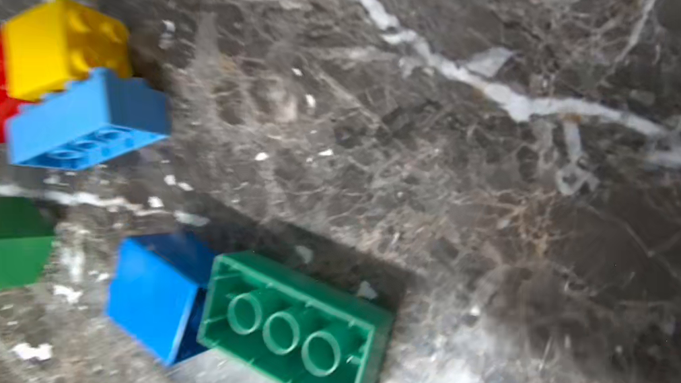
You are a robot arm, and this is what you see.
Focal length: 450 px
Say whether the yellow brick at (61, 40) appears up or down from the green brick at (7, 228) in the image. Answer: up
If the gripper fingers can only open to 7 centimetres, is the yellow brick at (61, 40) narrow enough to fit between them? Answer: yes
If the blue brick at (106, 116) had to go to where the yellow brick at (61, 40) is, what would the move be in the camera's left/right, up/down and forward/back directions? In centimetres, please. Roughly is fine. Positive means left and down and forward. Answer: (2, -3, 1)
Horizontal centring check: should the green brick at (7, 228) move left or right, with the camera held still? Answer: right
